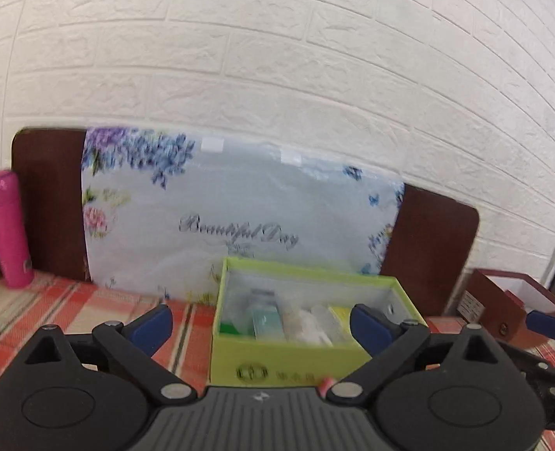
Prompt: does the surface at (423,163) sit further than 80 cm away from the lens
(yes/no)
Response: no

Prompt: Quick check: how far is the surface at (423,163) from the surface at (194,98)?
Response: around 37.2 cm

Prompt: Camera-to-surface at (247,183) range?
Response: around 38.8 cm

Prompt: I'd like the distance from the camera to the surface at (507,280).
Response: around 56.1 cm

